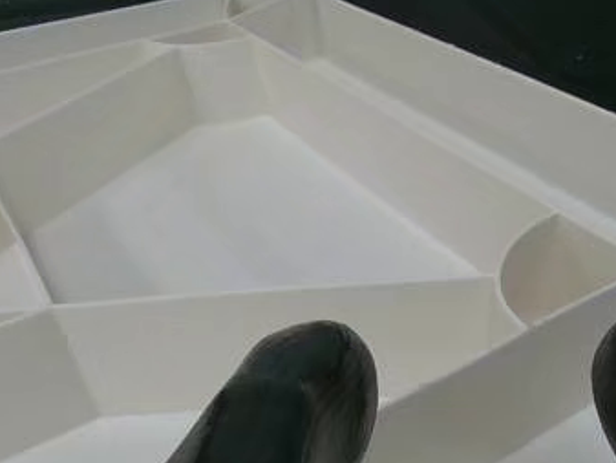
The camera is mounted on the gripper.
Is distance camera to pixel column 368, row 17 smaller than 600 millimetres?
Yes
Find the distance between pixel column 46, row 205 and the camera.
Around 271 millimetres
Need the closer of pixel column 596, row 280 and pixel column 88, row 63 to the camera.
Pixel column 596, row 280
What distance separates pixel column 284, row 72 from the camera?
Around 311 millimetres
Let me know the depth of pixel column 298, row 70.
Around 299 millimetres
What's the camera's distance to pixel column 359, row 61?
Around 336 millimetres
